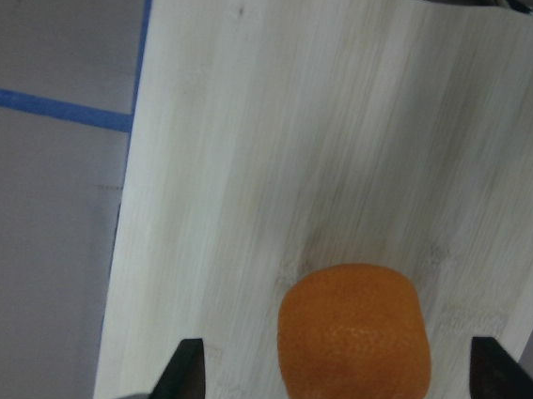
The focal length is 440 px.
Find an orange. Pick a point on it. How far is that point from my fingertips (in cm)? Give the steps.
Where the fingertips would meet: pixel (333, 349), depth ≈ 16.0 cm
Orange: pixel (353, 337), depth ≈ 18.1 cm
Ahead = object depth − fingertip depth = 18.1 − 16.0 = 2.1 cm
Right of the fingertips ≈ 1.0 cm
Down from the fingertips ≈ 0.3 cm
Distance = √(ahead² + right² + down²) = √(2.1² + 1.0² + 0.3²) = 2.3 cm
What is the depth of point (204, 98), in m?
0.224
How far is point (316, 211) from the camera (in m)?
0.236
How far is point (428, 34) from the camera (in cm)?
21.3
